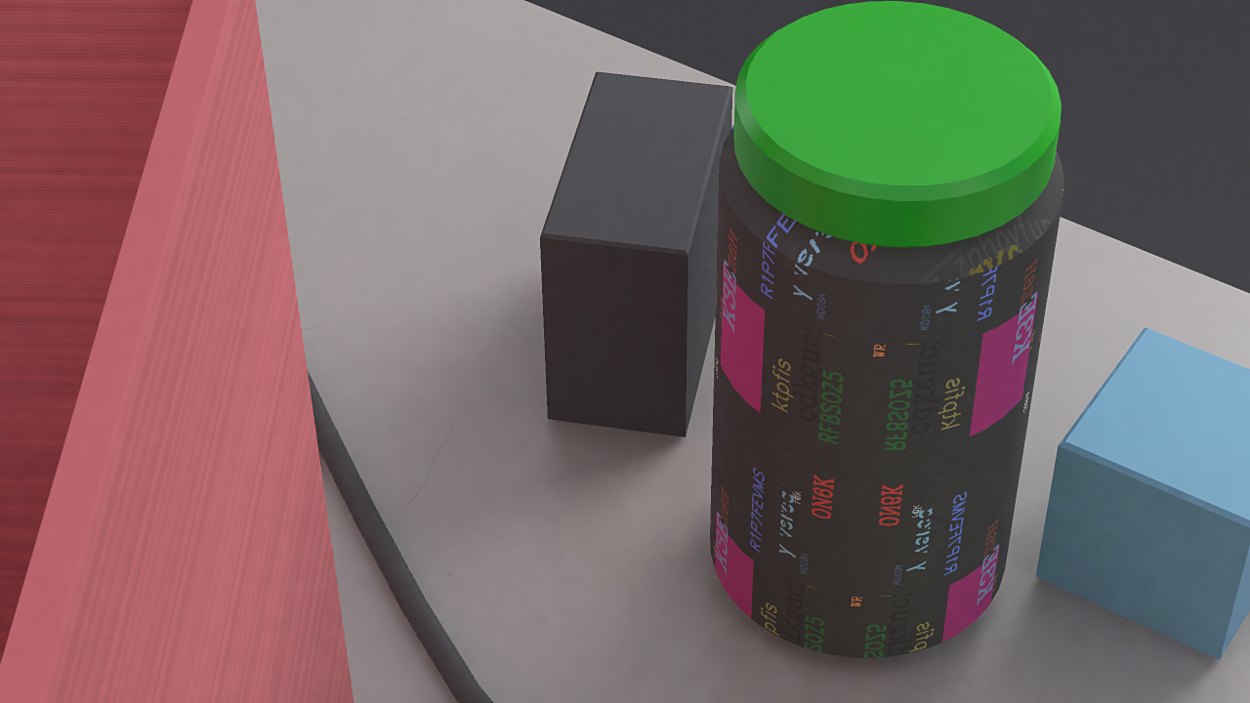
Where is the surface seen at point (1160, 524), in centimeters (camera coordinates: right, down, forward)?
(11.6, 3.8, 50.6)

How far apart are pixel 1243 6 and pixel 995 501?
4.425 ft

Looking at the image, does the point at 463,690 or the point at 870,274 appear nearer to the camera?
the point at 870,274

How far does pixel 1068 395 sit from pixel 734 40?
1172mm

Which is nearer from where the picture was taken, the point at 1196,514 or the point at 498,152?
the point at 1196,514

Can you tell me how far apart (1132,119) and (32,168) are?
54.16 inches

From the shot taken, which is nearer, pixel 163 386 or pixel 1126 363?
pixel 163 386

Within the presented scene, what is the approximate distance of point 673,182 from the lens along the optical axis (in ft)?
1.807

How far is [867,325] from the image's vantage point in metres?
0.448

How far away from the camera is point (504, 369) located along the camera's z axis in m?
0.593

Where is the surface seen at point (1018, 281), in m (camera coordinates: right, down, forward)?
(0.076, -0.013, 0.452)

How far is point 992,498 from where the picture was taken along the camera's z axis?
496 mm

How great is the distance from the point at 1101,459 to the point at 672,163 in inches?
4.91

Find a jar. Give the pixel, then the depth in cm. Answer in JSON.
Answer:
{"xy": [878, 321], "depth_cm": 44.7}

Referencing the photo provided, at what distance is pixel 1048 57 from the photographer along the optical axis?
67.44 inches

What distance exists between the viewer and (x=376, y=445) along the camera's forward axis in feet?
1.881

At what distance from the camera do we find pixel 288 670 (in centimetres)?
38.8

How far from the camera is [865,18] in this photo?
0.468 metres
